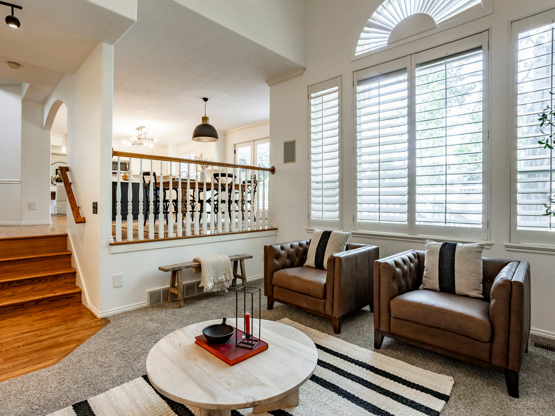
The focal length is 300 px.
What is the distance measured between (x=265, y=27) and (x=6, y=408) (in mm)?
4342

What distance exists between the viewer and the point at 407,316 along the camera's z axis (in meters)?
2.23

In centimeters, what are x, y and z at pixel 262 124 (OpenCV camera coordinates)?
(-38, -218, 773)

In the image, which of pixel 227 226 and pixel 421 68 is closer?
pixel 421 68

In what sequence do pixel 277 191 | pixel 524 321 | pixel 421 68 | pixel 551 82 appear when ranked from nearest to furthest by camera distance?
pixel 524 321, pixel 551 82, pixel 421 68, pixel 277 191

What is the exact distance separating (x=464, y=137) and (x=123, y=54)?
14.0ft

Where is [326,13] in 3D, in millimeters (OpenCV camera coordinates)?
(706, -2779, 4235)

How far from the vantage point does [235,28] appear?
350 cm

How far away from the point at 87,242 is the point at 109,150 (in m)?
1.10

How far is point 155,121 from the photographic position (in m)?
7.40

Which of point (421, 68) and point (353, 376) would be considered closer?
point (353, 376)

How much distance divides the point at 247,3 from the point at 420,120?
252 cm

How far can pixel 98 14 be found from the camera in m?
2.56

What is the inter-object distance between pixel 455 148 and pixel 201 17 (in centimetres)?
302

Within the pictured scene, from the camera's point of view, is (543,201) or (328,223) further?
(328,223)

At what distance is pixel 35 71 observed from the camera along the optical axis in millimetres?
4032

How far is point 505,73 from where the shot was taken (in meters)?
2.79

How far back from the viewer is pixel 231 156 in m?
8.69

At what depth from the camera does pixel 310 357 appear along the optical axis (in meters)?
1.52

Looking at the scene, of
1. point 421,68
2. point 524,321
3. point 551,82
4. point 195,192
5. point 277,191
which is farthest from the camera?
point 277,191

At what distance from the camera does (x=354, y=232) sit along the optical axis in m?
3.86

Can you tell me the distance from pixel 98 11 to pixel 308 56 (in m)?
2.81

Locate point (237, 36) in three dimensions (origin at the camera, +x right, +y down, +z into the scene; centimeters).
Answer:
(-49, -208, 358)
